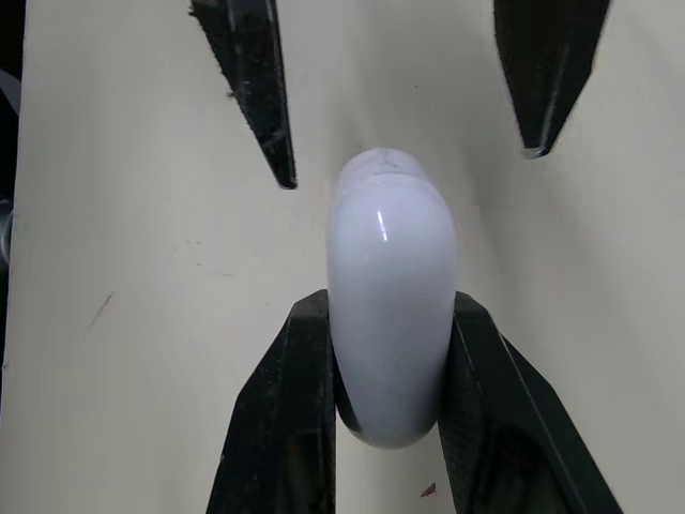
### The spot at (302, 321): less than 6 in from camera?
Yes.

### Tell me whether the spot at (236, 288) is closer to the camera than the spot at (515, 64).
No.

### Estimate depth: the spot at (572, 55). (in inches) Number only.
3.2

